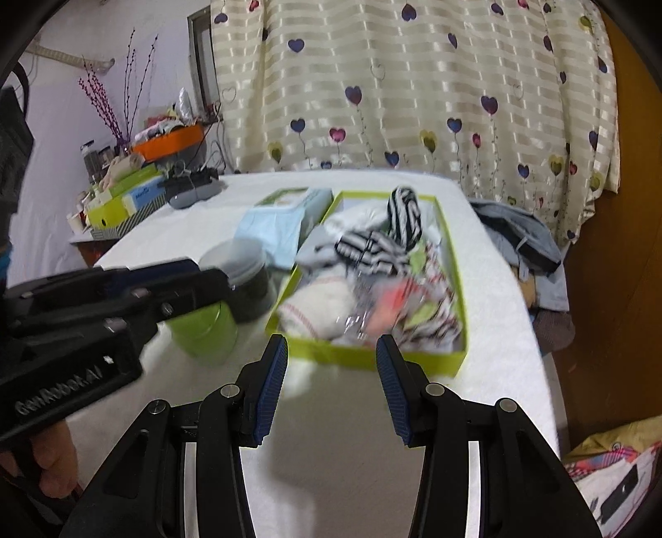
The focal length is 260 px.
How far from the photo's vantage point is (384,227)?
24.2cm

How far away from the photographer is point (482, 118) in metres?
0.571

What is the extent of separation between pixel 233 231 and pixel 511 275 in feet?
1.357

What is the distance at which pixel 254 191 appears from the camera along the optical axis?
1.761 ft

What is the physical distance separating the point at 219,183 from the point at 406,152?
0.538 metres

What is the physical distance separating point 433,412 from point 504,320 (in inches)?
7.61

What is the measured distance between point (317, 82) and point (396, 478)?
2.799ft

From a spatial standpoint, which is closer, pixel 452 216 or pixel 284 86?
pixel 452 216

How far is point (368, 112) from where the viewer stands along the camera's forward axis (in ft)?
2.056

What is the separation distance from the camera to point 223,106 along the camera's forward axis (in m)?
0.587

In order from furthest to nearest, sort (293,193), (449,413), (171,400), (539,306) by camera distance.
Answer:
(539,306) > (293,193) > (171,400) > (449,413)

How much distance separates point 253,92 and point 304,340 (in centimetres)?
75.0

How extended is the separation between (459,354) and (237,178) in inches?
26.80

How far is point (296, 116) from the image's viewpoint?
65.3 centimetres

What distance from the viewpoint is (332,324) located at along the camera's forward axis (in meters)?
0.186

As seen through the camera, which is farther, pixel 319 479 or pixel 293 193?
pixel 293 193

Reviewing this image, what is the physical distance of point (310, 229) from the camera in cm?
29.0

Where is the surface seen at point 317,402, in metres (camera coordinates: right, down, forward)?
(-0.008, 0.092, 0.172)

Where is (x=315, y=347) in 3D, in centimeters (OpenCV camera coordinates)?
(-1.0, 5.1, 18.2)

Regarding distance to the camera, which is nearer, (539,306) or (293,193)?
(293,193)

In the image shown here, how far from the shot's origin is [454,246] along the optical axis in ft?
1.009

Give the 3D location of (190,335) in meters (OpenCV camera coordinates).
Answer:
(-0.109, 0.046, 0.175)

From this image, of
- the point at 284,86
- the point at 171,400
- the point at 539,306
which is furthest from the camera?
the point at 284,86
